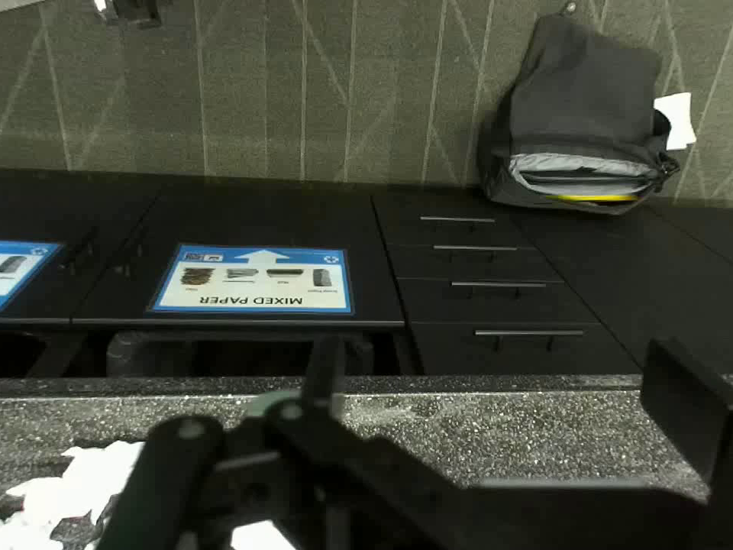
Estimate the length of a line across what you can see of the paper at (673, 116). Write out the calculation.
Physical size ≈ 13.7 cm
Endpoints: (671, 94), (678, 149)
Size in pixels = √((678 - 671)² + (149 - 94)²) = 55 px
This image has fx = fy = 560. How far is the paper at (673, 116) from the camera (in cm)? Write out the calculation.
Distance from the camera = focal length × physical size / size in pixels = 560 × 13.7 / 55 = 139.5 cm
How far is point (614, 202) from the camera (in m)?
1.272
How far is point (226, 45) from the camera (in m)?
1.227
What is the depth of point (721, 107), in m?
1.445
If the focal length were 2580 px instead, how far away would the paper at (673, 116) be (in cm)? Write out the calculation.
Distance from the camera = focal length × physical size / size in pixels = 2580 × 13.7 / 55 = 642.7 cm
